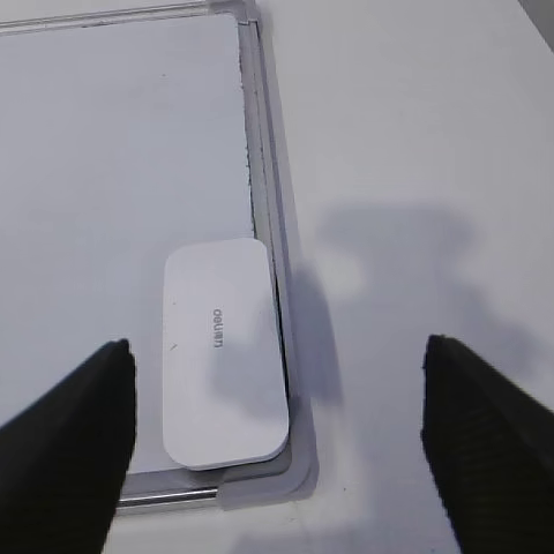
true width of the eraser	2.4 inches
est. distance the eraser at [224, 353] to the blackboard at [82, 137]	9.6 inches
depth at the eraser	11.5 inches
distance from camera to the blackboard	17.5 inches
